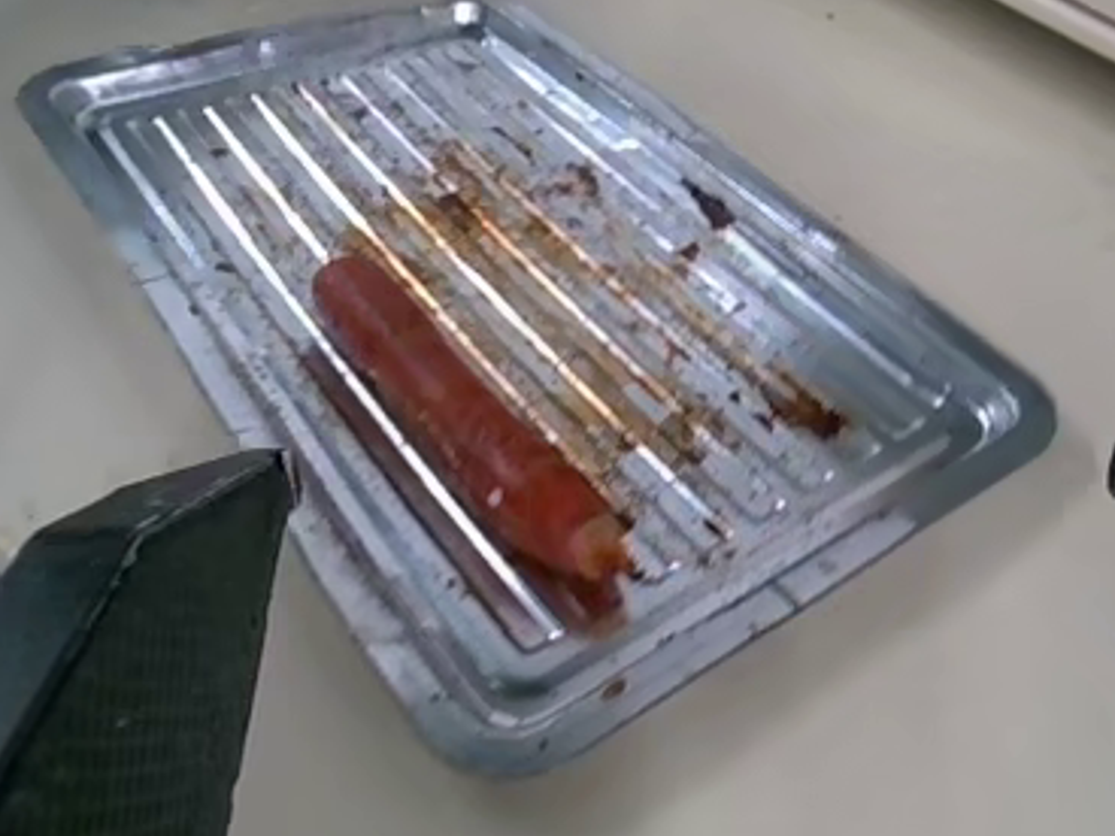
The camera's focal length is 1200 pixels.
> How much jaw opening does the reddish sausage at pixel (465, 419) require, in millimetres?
19 mm
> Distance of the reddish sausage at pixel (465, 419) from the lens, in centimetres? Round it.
24 cm
